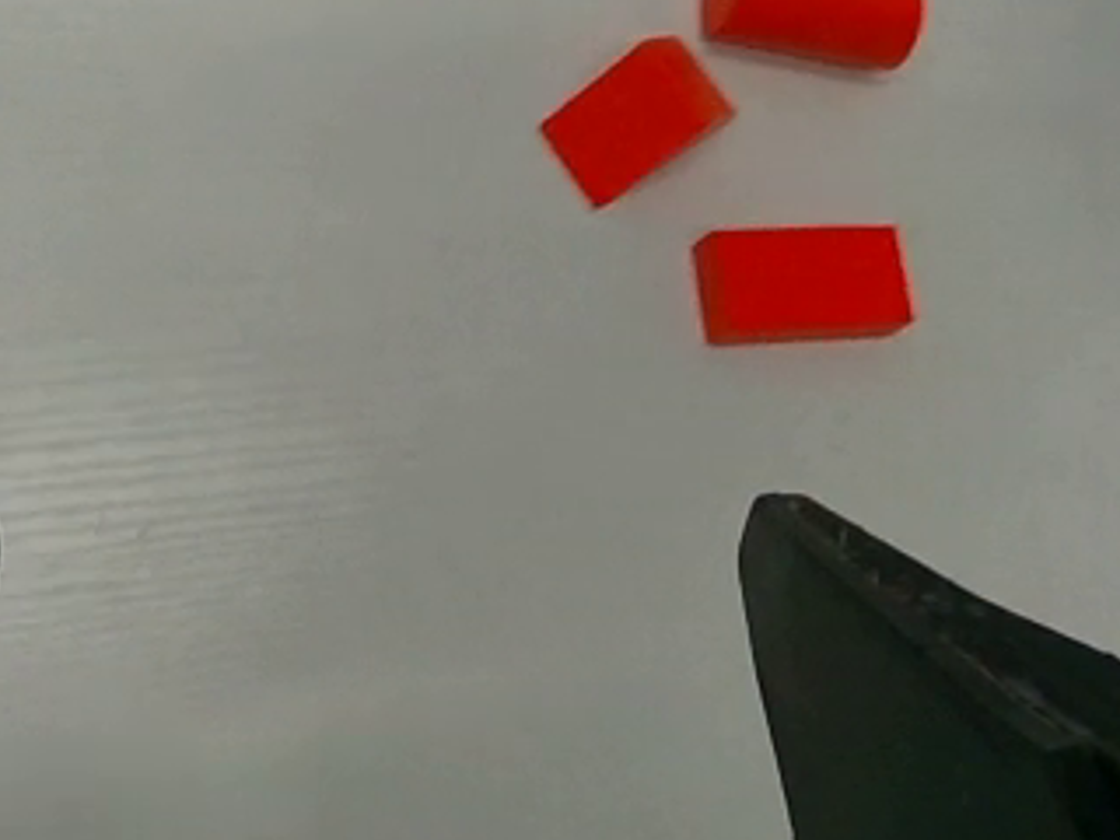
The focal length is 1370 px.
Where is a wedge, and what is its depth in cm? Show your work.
Pixel: (638, 124)
Edge pixels: (566, 167), (702, 68)
Span in the image = √((702 − 566)² + (167 − 68)²) = 168 px
Real span ≈ 4.0 cm
Depth = focal length × real span ÷ span in the image = 1370 × 4.0 ÷ 168 = 32.6 cm
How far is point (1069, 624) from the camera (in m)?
0.340
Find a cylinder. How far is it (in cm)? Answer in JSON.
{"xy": [813, 5], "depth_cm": 33.4}
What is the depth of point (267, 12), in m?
0.326
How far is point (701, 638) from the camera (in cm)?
31.6
